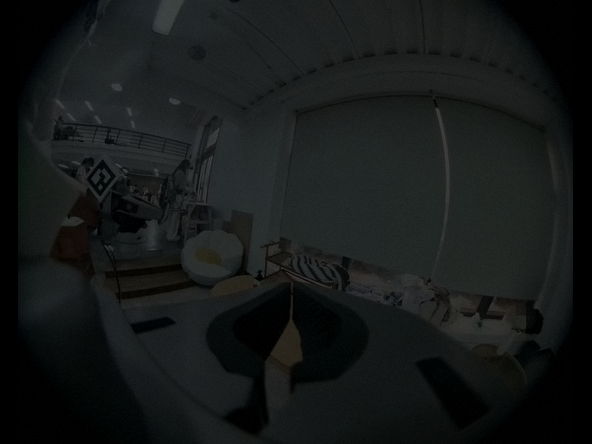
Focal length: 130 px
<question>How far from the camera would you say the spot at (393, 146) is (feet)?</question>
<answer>It's roughly 3.2 ft from the lens.</answer>
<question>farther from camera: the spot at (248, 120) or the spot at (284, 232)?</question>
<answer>Farther: the spot at (248, 120)</answer>
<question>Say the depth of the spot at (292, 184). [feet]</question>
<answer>Looks like 5.5 ft.</answer>
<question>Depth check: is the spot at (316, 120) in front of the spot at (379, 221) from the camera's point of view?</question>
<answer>Nope.</answer>
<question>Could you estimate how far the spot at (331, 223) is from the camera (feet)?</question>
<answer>4.4 ft from the camera.</answer>
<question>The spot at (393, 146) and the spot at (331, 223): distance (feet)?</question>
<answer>The distance is about 3.3 ft.</answer>
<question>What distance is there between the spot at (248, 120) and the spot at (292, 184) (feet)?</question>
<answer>They're about 5.3 ft apart.</answer>
